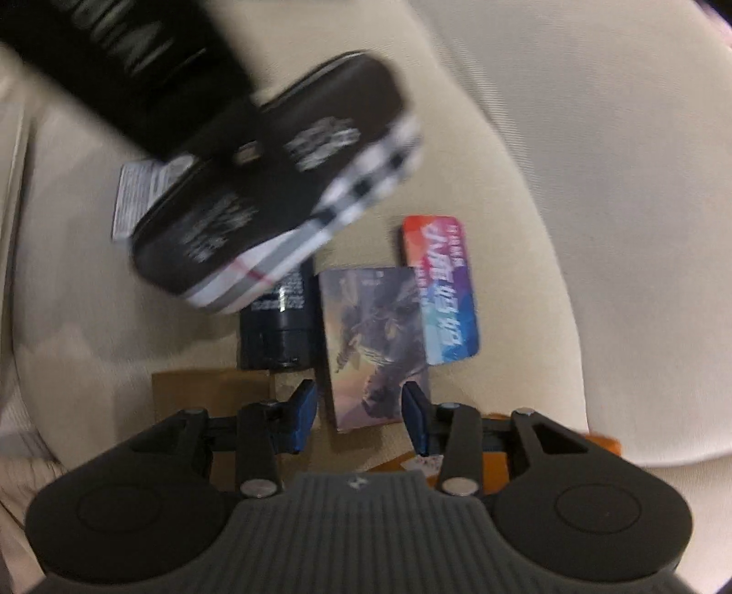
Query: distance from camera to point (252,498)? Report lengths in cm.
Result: Approximately 5.2 centimetres
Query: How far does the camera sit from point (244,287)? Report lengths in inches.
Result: Approximately 4.3 inches
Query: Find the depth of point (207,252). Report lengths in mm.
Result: Approximately 95 millimetres
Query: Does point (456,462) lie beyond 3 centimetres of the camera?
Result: Yep
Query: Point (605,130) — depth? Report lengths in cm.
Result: Approximately 21.7 centimetres
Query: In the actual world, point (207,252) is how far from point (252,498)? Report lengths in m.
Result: Approximately 0.072 metres
